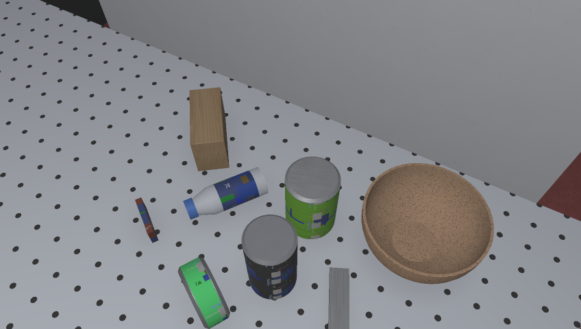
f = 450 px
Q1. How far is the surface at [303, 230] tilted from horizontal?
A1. ~90 degrees

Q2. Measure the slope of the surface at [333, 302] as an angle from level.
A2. ~0 degrees

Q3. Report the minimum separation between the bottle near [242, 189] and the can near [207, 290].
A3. ~8.0 centimetres

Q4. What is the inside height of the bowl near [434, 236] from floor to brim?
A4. ~7.7 centimetres

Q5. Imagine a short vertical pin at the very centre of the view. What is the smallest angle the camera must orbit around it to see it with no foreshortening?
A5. ~54 degrees

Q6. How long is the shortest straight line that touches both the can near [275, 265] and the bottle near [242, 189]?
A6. ~8.6 centimetres

